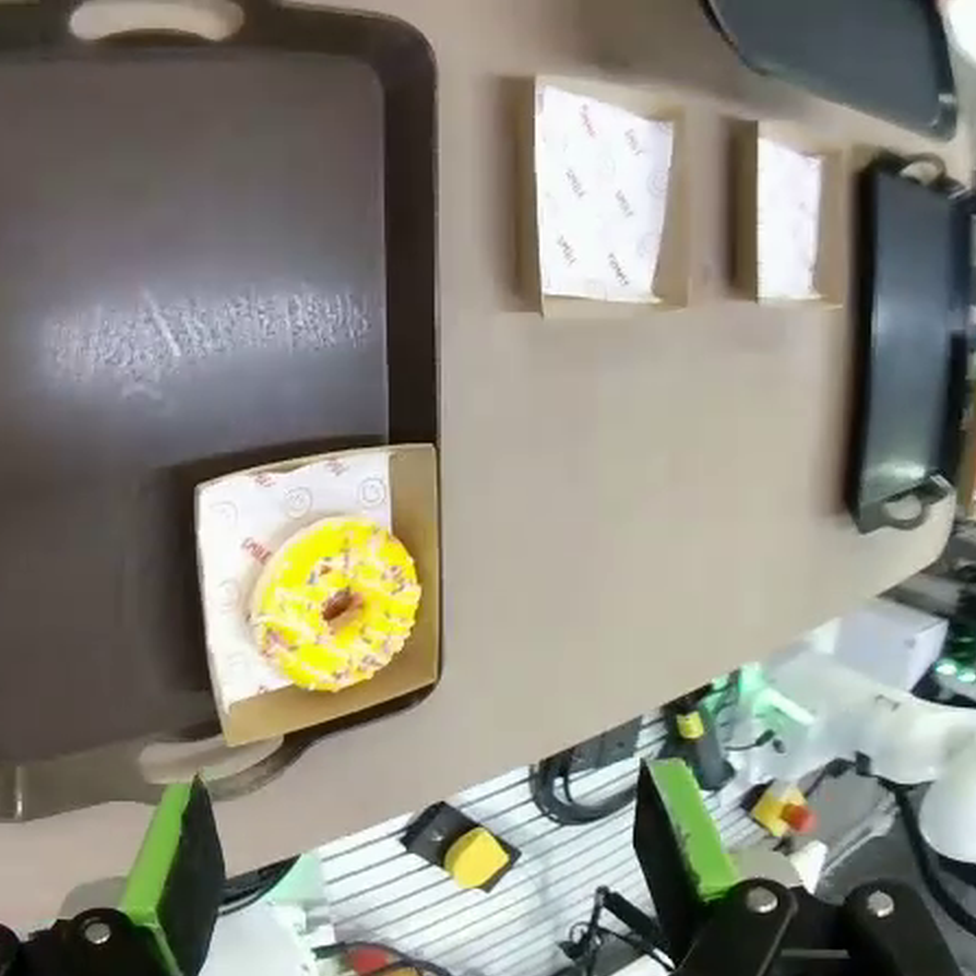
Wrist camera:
The segment joining the cardboard box near (x=640, y=101) and the yellow donut near (x=335, y=599) has a length of 37.4 cm.
For the yellow donut near (x=335, y=599), the width is 9.4 cm.
Measured from the camera, the cardboard box near (x=640, y=101) is 45.8 cm away.
